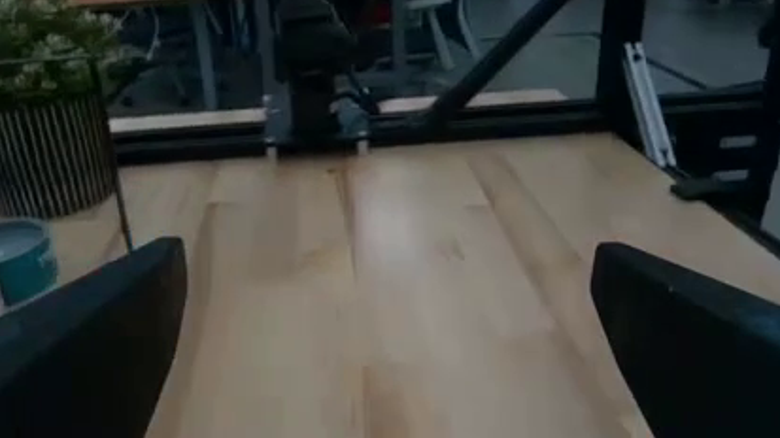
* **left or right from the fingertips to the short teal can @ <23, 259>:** left
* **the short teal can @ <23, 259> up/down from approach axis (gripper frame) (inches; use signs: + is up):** -5.5
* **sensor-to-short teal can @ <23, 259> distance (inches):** 15.8
